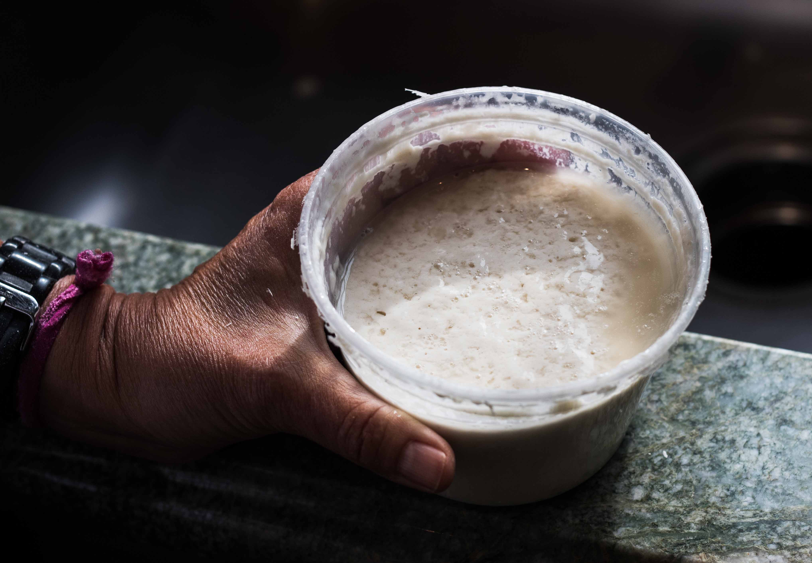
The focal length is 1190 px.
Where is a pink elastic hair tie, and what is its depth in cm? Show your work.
Position in the image: (51, 328)
Endpoints: (20, 416), (93, 252)
Size in pixels = sqrt((93 - 20)^2 + (416 - 252)^2) = 180 px
True size ≈ 5.6 cm
Depth = focal length * true size / size in pixels = 1190 * 5.6 / 180 = 37.0 cm
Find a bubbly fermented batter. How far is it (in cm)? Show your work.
Position in the image: (511, 278)
Endpoints: (346, 283), (672, 275)
Size in pixels = sqrt((672 - 346)^2 + (283 - 275)^2) = 326 px
True size ≈ 9.3 cm
Depth = focal length * true size / size in pixels = 1190 * 9.3 / 326 = 33.9 cm
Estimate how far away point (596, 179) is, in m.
0.364
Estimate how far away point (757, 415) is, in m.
0.368
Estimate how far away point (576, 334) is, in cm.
32.3
